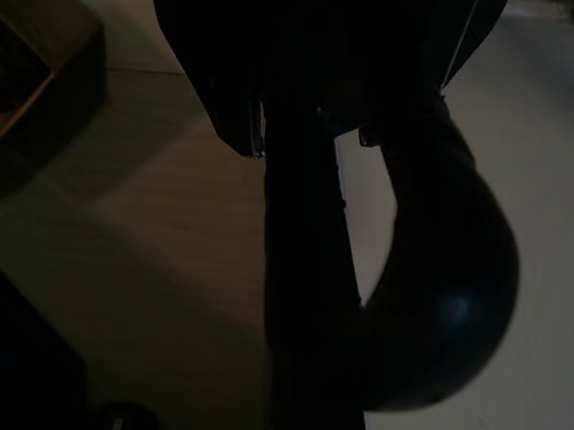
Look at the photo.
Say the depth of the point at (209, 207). about 32.9 in
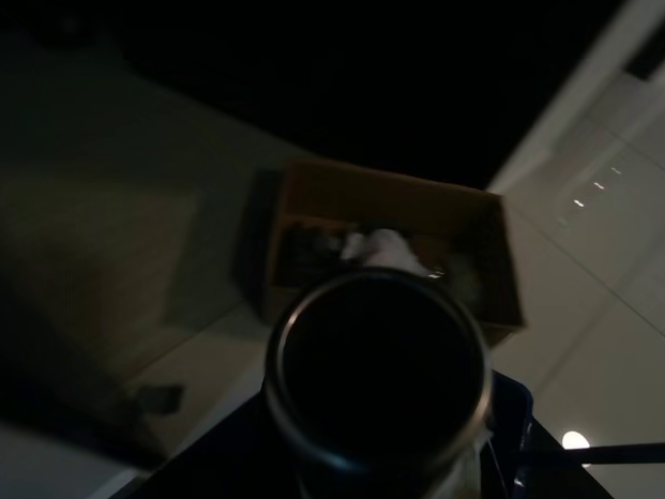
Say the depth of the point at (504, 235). about 30.3 in
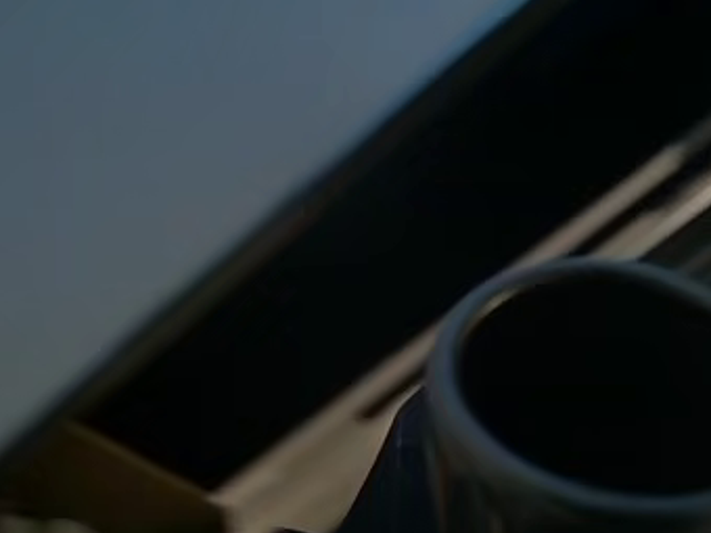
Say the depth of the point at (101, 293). about 13.8 in
